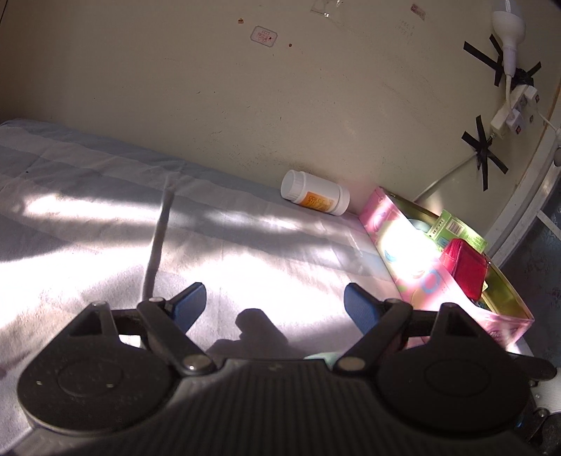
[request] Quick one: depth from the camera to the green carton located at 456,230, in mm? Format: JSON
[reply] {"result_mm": 355}
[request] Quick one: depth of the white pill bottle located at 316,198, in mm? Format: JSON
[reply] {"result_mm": 388}
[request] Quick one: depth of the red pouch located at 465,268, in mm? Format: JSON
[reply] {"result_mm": 297}
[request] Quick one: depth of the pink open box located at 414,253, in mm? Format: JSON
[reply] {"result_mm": 300}
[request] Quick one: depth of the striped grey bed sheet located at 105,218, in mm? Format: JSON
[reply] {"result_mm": 207}
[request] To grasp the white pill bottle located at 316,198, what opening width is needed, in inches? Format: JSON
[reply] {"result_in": 1.9}
